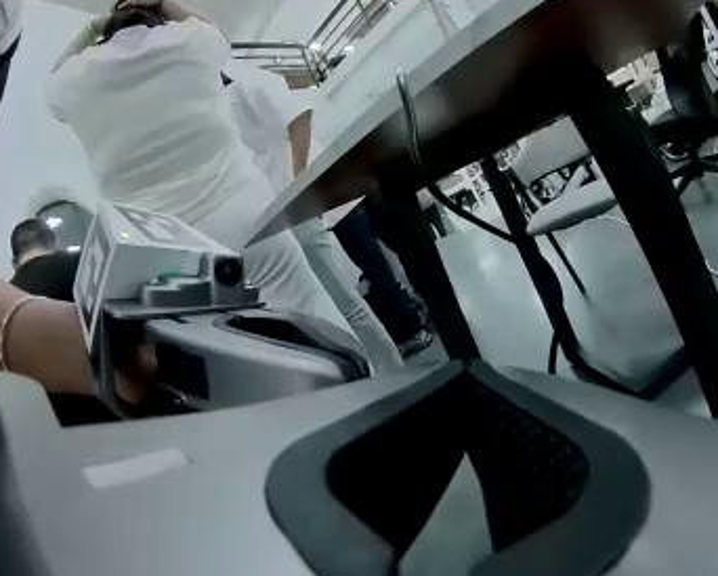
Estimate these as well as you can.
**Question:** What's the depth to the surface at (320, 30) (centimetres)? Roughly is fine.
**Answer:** 390 cm

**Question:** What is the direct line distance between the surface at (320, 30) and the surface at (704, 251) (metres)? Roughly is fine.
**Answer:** 5.23 m

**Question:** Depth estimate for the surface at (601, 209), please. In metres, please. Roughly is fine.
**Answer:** 0.63 m

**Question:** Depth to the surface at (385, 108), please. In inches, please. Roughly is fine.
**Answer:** 8 in

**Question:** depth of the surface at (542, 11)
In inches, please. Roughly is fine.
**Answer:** 4 in

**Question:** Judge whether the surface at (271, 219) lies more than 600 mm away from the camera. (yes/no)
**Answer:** no

